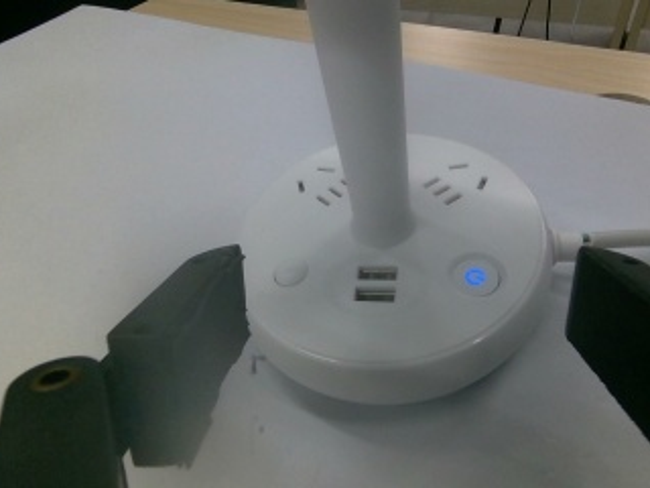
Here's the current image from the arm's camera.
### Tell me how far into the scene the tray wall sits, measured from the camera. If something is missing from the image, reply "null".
null

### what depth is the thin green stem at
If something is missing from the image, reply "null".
null

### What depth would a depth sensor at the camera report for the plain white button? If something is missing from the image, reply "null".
15.2 cm.

